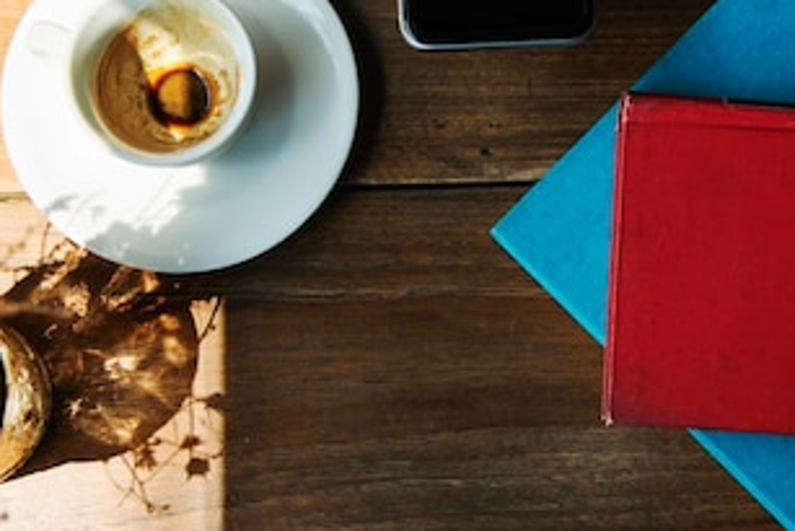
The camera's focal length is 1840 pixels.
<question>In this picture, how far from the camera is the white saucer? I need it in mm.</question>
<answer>719 millimeters or so.</answer>
